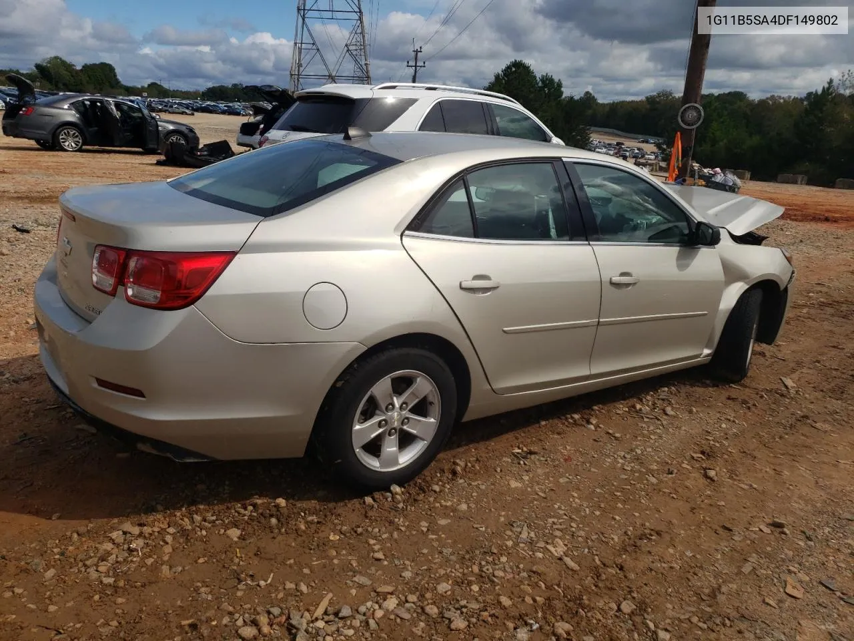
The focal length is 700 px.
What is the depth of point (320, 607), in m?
2.498
